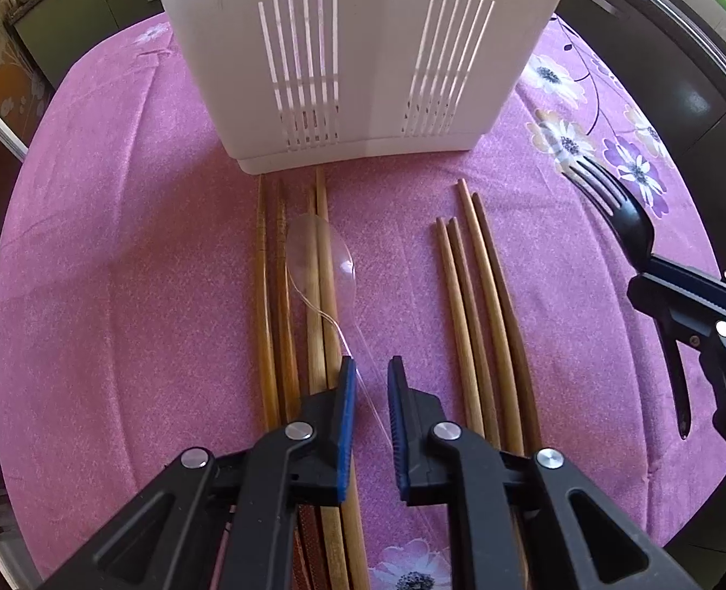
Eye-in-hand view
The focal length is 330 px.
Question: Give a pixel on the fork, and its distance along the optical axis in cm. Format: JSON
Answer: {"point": [627, 218], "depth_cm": 10}

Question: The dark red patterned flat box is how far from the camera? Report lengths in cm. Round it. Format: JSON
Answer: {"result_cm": null}

